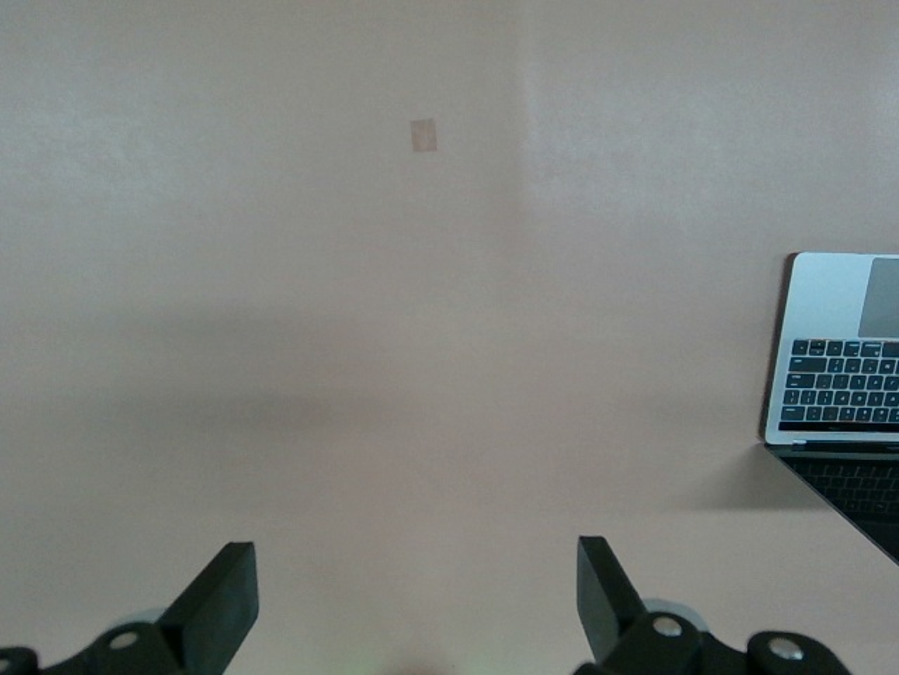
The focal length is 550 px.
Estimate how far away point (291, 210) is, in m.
0.535
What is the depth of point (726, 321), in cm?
57.1
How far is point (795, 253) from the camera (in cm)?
55.8
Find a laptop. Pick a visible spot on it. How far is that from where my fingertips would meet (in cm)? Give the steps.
Where the fingertips would meet: pixel (419, 549), depth: about 16.4 cm
Laptop: pixel (832, 408), depth: about 59.2 cm
Forward = object depth - fingertip depth = 59.2 - 16.4 = 42.8 cm
Right of the fingertips: about 42.6 cm
Down from the fingertips: about 0.9 cm
Total distance = sqrt(forward^2 + right^2 + down^2) = sqrt(42.8^2 + 42.6^2 + 0.9^2) = 60.4 cm
